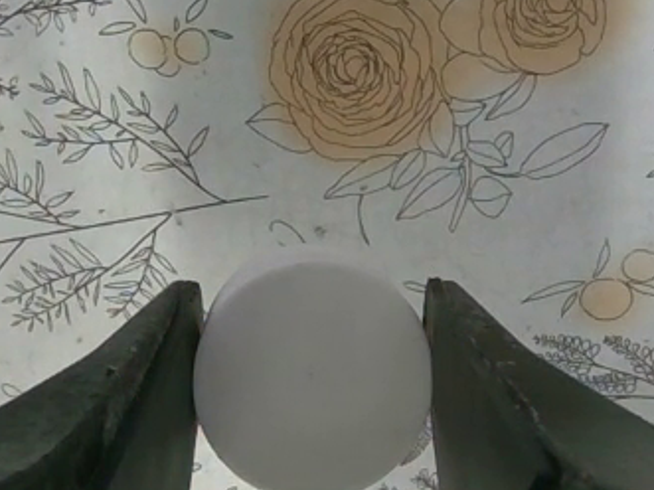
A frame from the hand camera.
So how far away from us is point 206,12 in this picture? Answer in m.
0.189

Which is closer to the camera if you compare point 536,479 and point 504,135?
point 536,479

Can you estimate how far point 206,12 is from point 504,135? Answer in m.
0.072

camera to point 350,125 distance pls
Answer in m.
0.193

